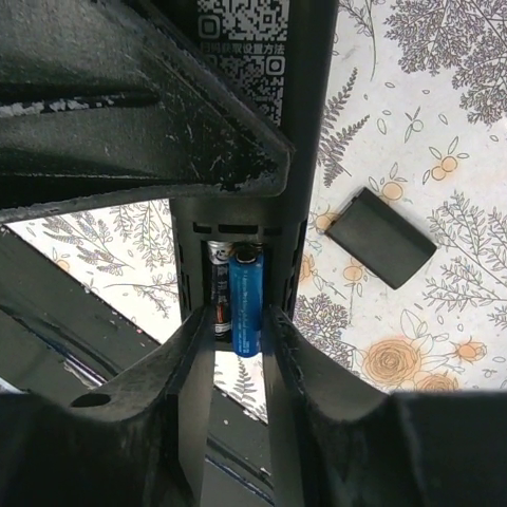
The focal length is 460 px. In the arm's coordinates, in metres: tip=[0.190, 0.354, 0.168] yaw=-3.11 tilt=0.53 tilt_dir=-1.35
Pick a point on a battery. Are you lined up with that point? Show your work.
Battery: pixel (246, 261)
Where the gripper would land: (237, 314)
Error right in the image ≈ 0.004 m
Error up in the image ≈ 0.023 m
Image right, in the arm's axes = (cos(yaw), sin(yaw)) = (cos(-3.11), sin(-3.11)) = (-1.000, -0.032)
Image up, in the arm's axes = (-sin(yaw), cos(yaw)) = (0.032, -1.000)
Move = error right × image right + error up × image up = 0.004 × (-1.000, -0.032) + 0.023 × (0.032, -1.000) = (-0.003, -0.023) m
Target = tip + move = (0.190, 0.354) + (-0.003, -0.023) = (0.187, 0.331) m
Length of the move = √((-0.003)² + (-0.023)²) = 0.023 m
Lined up (within 0.02 m)? 0.023 ≥ 0.02, so no
